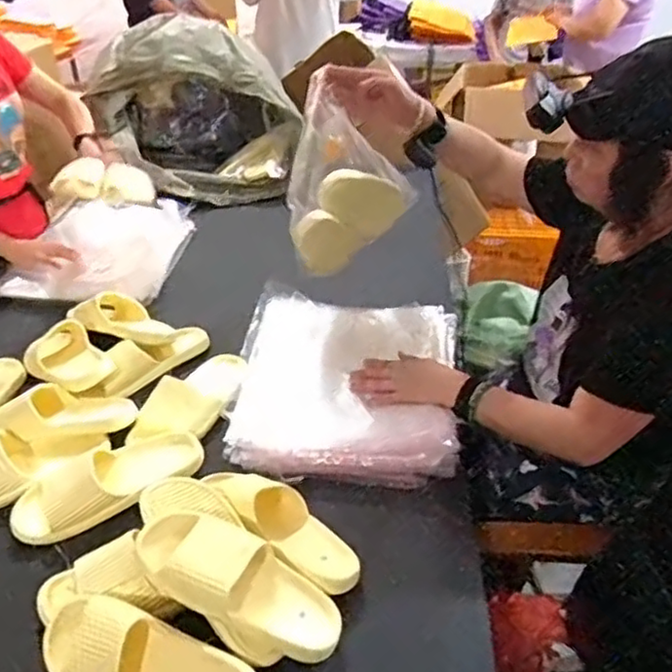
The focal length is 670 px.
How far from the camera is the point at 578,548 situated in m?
1.081

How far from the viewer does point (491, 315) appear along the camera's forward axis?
2182mm

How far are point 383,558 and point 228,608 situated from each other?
297 mm

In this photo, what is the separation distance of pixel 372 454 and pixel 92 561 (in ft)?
1.312

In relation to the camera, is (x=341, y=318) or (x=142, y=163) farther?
(x=142, y=163)

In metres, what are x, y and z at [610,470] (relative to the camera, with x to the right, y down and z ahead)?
(0.455, 0.224, 1.118)

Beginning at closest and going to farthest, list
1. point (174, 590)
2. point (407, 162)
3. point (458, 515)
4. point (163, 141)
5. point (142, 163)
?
1. point (174, 590)
2. point (458, 515)
3. point (407, 162)
4. point (142, 163)
5. point (163, 141)

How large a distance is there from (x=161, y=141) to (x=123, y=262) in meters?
0.536

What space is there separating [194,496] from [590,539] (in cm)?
66.5

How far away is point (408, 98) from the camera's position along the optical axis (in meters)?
1.091

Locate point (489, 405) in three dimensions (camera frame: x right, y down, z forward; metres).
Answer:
(0.242, 0.110, 1.064)

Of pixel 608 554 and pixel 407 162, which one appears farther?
pixel 407 162

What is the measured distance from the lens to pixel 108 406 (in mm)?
1060

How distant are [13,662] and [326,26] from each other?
7.713 ft

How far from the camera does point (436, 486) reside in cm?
100.7

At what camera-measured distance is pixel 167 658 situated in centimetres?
71.1

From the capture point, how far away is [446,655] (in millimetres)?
918

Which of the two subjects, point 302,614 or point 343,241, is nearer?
point 302,614

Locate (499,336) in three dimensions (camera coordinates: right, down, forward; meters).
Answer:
(0.484, 0.001, 2.000)

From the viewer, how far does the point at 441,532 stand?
98.5cm

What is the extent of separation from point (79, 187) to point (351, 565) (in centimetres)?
99.9

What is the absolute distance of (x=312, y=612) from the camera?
771 millimetres

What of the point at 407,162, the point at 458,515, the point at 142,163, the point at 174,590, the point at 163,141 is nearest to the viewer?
the point at 174,590
